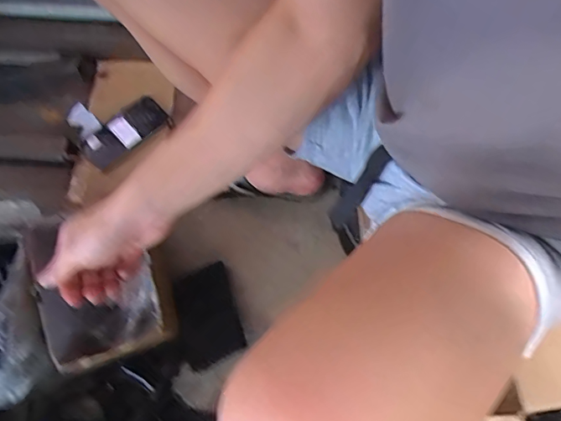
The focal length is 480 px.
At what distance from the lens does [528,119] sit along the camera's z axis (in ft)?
0.983

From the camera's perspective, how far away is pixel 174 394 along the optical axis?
66.5cm

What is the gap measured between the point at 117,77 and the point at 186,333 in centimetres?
45.4

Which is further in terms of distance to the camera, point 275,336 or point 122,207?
point 122,207

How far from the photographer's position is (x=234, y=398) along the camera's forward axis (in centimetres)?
27.6

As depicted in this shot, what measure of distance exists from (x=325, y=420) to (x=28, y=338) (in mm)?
527

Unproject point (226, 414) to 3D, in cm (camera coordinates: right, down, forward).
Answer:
(-3.0, 11.6, 27.4)

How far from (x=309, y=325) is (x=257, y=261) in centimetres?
44.2

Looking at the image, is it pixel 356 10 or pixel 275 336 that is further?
pixel 356 10

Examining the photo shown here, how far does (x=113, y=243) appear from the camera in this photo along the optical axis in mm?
446

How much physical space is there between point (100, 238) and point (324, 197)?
402mm

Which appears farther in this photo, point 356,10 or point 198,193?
point 198,193

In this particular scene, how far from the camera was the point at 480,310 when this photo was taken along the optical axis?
0.319 metres

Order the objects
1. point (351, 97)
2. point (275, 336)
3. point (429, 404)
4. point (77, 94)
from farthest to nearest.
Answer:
point (77, 94) → point (351, 97) → point (275, 336) → point (429, 404)

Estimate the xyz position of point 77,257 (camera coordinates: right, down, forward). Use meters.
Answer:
(-0.189, 0.043, 0.459)

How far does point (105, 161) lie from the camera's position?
823mm

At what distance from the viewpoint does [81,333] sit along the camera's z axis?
25.59 inches

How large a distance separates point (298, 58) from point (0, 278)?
661 mm

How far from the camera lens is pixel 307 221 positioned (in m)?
0.759

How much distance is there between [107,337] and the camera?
0.661 metres

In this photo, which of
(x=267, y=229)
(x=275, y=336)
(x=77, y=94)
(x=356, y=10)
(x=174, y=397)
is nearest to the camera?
(x=275, y=336)

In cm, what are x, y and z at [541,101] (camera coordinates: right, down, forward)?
(16.0, -6.7, 28.6)

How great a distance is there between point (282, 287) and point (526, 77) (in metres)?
0.516
